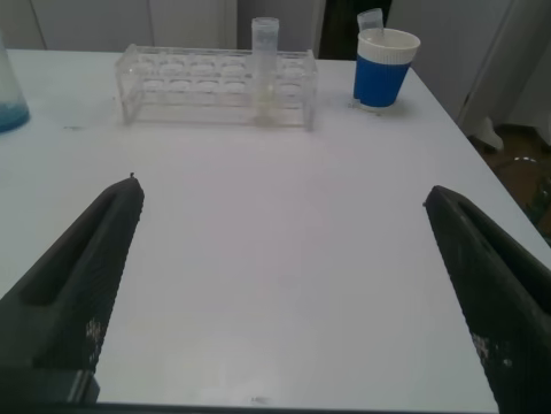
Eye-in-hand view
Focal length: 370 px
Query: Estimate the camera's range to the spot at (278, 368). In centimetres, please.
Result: About 24.8 cm
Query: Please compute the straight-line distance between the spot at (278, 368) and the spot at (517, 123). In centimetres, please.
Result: About 211.3 cm
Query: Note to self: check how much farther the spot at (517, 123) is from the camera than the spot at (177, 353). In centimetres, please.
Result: About 166.2 cm
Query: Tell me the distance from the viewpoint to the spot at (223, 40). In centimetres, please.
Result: About 107.2 cm
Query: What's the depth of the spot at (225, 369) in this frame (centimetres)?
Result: About 24.5 cm
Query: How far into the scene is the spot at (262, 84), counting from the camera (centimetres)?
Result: About 45.5 cm
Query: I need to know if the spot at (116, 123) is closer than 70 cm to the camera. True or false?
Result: True
